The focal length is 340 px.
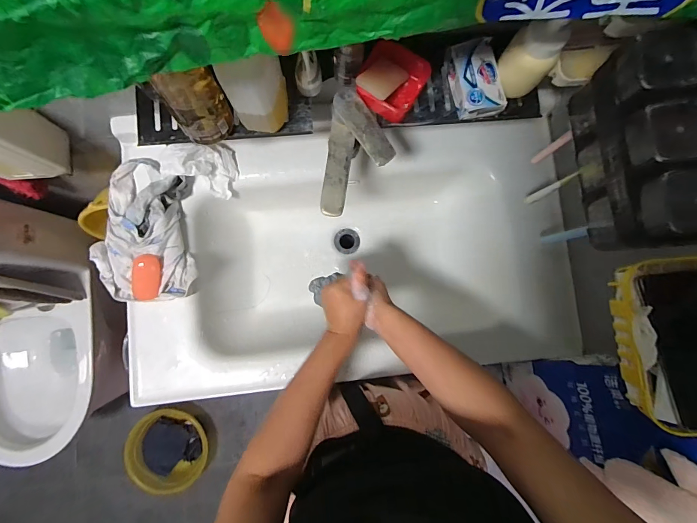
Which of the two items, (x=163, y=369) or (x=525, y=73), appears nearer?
(x=525, y=73)

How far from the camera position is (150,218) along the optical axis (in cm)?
56.2

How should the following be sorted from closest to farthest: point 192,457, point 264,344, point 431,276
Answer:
point 264,344
point 431,276
point 192,457

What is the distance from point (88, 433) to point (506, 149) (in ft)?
5.369

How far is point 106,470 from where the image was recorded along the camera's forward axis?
4.191 feet

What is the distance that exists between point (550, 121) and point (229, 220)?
2.135 ft

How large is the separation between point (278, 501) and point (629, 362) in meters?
0.434

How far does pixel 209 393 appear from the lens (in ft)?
1.923

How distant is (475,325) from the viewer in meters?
0.692

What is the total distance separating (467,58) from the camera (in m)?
0.460

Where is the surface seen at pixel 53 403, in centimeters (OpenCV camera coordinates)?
(-91.2, 43.8, 104.1)

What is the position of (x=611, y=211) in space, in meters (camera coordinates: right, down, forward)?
(0.296, -0.056, 0.378)

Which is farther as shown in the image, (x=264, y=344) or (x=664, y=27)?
(x=264, y=344)

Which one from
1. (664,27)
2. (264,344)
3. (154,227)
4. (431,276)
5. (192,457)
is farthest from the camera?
(192,457)

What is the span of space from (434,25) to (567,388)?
22.62 inches

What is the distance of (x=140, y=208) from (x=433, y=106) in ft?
1.617

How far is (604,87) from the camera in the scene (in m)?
0.377

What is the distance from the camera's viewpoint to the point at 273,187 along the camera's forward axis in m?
0.705

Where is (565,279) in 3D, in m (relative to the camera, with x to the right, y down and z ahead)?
(0.411, 0.034, 0.636)

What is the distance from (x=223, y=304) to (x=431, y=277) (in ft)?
1.444

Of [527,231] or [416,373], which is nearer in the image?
[416,373]

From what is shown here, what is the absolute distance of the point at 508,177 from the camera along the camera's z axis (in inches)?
25.36

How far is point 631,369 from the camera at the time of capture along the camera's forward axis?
39.8 centimetres
